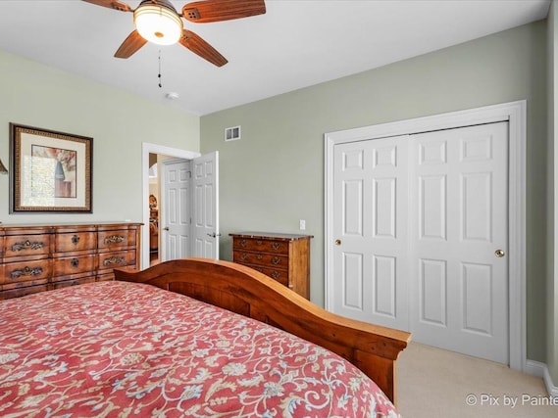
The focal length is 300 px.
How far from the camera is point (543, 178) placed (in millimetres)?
2329

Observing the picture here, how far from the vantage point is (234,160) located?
4.11 m

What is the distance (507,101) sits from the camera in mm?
2476

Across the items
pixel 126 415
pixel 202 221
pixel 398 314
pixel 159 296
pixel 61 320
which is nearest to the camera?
pixel 126 415

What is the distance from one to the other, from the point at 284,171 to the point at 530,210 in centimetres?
232

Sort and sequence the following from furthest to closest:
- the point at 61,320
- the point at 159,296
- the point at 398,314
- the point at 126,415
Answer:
the point at 398,314, the point at 159,296, the point at 61,320, the point at 126,415

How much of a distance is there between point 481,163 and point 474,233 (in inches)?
23.5

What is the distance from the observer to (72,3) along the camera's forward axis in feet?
6.50

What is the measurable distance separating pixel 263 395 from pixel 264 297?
61cm

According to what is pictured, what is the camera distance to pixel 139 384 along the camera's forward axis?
30.3 inches

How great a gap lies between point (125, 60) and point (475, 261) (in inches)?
144

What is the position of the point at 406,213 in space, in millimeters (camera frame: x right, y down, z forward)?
(1223, 48, 2923)

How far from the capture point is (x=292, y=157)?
3.61 m

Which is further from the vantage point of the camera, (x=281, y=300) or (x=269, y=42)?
(x=269, y=42)

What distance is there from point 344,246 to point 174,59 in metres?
2.54

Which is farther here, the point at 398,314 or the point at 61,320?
the point at 398,314

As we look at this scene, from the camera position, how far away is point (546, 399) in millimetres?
2054

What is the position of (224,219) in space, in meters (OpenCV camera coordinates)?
(-0.79, 0.15, 4.21)

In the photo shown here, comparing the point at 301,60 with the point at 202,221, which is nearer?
the point at 301,60

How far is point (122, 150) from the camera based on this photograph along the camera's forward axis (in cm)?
347

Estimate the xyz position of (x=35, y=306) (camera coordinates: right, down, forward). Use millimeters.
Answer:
(-1159, 467, 1364)

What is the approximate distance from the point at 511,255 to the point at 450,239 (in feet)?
1.42

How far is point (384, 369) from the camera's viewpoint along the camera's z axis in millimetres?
1018
